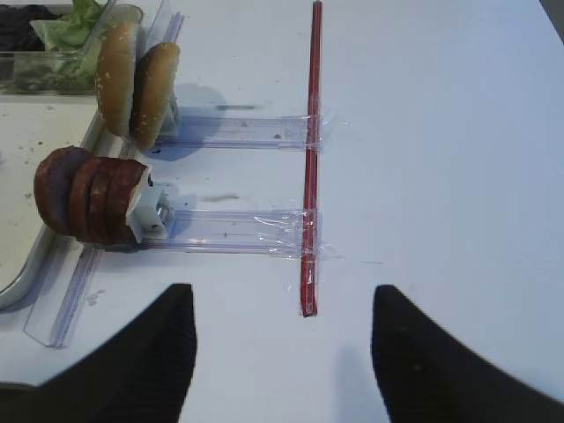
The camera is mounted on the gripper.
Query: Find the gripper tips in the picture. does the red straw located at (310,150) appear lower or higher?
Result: higher
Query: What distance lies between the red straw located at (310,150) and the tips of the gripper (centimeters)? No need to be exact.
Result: 26 centimeters
